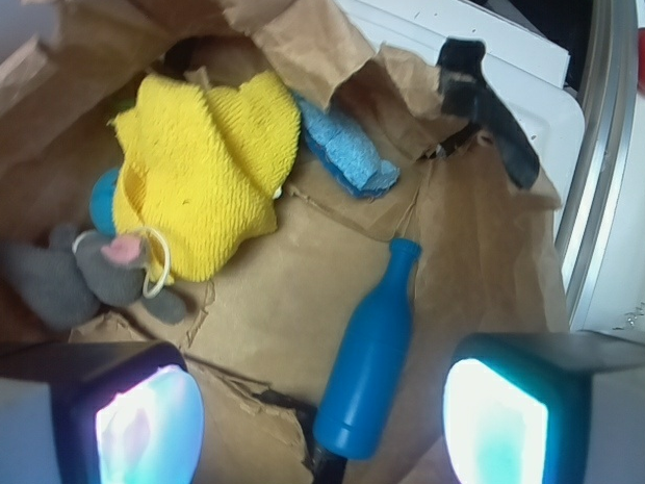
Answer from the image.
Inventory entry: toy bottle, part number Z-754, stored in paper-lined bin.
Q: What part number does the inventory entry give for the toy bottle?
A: The entry gives the part number as Z-754.
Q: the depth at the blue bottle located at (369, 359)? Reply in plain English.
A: Along the camera's viewing axis, the blue bottle located at (369, 359) is 16.4 cm out.
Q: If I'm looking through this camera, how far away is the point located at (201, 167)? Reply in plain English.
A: The point located at (201, 167) has a depth from the camera of 13.9 cm.
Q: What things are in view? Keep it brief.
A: Blue bottle, yellow cloth, grey plush toy, light blue fuzzy item, brown paper, black tape, gripper fingers
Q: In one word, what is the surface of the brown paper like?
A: Wrinkled
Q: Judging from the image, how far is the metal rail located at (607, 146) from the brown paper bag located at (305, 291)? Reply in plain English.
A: In the real scene, the metal rail located at (607, 146) and the brown paper bag located at (305, 291) are separated by 21.8 cm, point to point.
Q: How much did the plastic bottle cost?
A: Can't tell from the photo.
